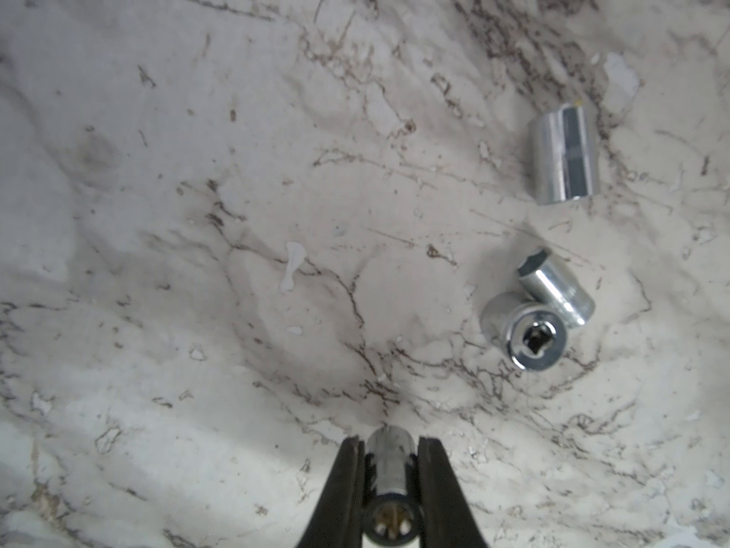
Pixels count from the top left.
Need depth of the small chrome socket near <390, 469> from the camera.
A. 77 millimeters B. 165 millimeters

A

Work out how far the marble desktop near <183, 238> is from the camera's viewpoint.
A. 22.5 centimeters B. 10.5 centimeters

B

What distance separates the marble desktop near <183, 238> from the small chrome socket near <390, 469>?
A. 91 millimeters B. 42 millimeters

A

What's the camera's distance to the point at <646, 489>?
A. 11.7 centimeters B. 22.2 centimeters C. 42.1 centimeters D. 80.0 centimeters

A

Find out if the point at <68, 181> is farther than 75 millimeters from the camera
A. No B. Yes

B

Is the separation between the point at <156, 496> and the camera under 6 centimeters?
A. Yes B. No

B

